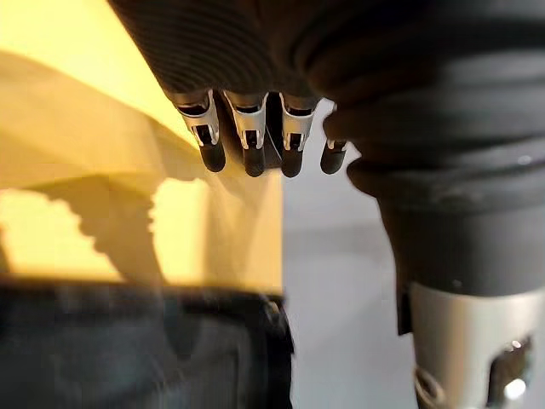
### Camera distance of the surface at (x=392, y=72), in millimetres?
Around 49 mm

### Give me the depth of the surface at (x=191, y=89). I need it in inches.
Around 3.3 in

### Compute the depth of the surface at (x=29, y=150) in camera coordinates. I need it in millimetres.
Around 97 mm

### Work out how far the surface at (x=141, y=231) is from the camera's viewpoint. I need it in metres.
Around 0.134 m

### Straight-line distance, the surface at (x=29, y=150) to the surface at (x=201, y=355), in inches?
Around 5.1 in

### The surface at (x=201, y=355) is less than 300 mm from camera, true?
Yes

